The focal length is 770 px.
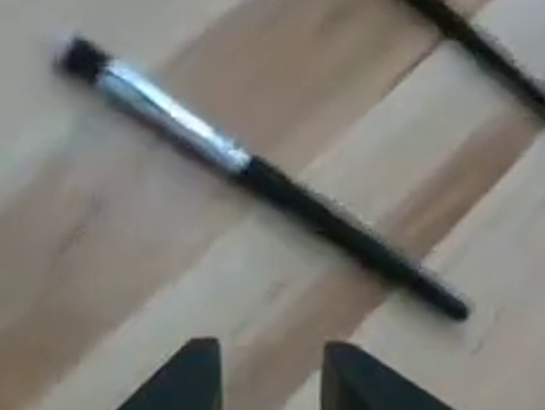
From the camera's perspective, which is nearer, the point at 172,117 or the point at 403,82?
the point at 172,117

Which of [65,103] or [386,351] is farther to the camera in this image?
[386,351]

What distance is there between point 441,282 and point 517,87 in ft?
0.233

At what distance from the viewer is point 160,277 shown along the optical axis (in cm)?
18.3

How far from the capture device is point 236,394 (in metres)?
0.189

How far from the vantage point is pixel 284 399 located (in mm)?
196

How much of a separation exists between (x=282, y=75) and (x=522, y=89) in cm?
8.7

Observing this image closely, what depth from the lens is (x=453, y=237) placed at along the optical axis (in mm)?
231

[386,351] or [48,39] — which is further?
[386,351]

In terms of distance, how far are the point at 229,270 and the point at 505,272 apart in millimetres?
95

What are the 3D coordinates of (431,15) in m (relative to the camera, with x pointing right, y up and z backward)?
(0.047, 0.056, -0.236)

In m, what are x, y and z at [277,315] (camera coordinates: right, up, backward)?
(0.001, -0.029, -0.198)

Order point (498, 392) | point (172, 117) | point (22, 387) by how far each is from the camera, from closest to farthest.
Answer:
1. point (22, 387)
2. point (172, 117)
3. point (498, 392)

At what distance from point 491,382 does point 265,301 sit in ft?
0.265

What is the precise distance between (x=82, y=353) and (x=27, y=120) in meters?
0.054

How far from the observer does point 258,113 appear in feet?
0.664

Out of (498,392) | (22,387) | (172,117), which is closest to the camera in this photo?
(22,387)

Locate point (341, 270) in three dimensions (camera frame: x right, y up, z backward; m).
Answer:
(0.018, -0.018, -0.209)

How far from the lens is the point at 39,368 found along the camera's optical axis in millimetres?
165

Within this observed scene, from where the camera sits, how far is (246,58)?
0.203m

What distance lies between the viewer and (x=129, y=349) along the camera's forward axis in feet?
0.579

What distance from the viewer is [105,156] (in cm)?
18.0

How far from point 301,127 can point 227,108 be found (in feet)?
0.073
